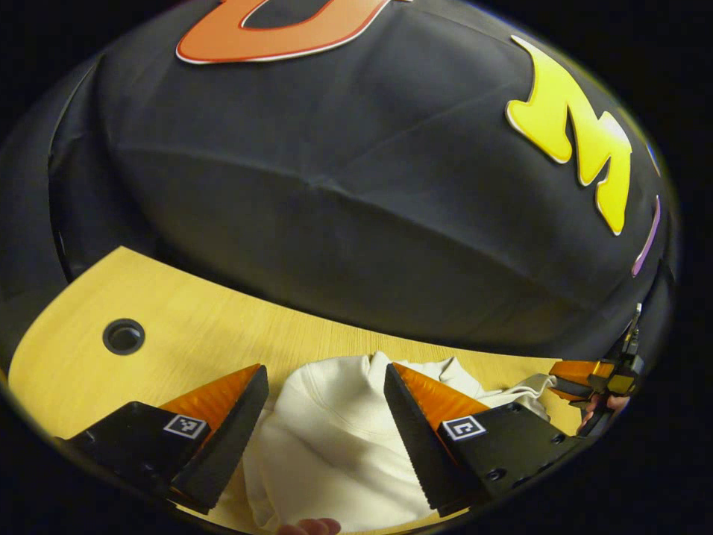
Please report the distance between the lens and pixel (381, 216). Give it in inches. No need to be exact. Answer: 9
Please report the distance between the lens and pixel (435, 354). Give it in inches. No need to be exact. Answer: 12
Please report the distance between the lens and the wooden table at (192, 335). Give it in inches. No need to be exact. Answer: 8
